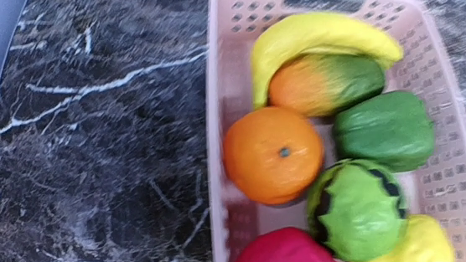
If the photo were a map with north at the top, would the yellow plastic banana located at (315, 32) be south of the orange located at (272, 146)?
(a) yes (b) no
b
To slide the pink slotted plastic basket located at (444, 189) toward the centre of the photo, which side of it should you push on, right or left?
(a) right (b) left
a
